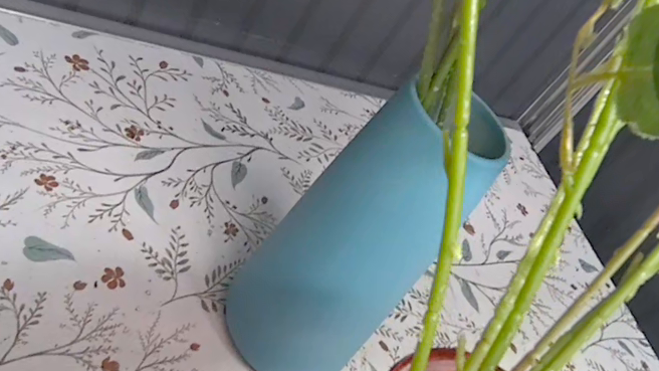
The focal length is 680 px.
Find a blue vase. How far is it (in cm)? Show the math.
Position in the image: (319, 286)
Edge pixels: (300, 199), (408, 291)
Span in pixels = √((408 - 300)² + (291 - 199)²) = 142 px
Physical span ≈ 8.4 cm
Depth = focal length × physical span / span in pixels = 680 × 8.4 / 142 = 40.2 cm
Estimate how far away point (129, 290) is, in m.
0.452
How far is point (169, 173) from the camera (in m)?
0.537
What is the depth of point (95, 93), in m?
0.548
